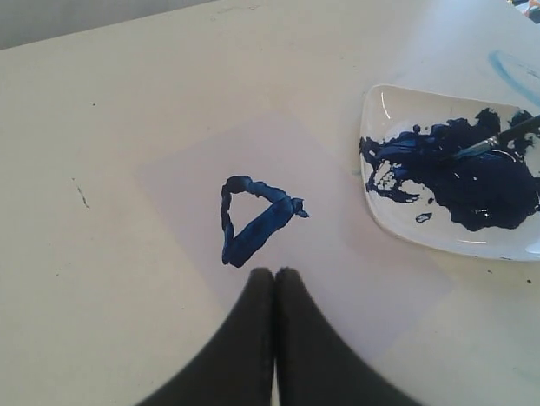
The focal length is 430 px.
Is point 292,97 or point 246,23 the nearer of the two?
point 292,97

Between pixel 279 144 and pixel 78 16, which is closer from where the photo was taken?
pixel 279 144

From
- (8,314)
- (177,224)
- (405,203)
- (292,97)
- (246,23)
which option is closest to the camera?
(8,314)

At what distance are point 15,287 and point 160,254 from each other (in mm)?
127

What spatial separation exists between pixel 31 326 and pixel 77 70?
0.325 metres

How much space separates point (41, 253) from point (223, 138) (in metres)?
0.227

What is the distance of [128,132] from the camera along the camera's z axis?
497 mm

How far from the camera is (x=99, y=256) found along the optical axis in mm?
412

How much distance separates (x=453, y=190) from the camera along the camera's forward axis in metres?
0.504

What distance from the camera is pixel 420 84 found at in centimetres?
60.7

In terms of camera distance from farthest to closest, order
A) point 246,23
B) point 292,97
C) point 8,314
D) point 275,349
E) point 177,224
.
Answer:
point 246,23 → point 292,97 → point 177,224 → point 8,314 → point 275,349

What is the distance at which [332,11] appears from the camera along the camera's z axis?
68.0 cm

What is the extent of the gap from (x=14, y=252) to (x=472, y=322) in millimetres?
440

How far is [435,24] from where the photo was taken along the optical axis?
2.277 feet

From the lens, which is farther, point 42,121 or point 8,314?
point 42,121

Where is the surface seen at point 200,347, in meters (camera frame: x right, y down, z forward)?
(-0.060, 0.125, 0.379)

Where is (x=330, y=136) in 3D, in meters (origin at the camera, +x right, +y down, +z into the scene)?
(0.076, -0.084, 0.533)

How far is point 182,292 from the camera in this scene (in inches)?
15.91

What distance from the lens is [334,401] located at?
6.3cm

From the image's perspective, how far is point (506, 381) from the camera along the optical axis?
0.395 m

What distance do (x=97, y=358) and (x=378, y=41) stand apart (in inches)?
22.34

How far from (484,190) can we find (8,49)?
0.620 m

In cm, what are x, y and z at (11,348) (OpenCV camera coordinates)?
(-21.4, 12.0, 36.2)
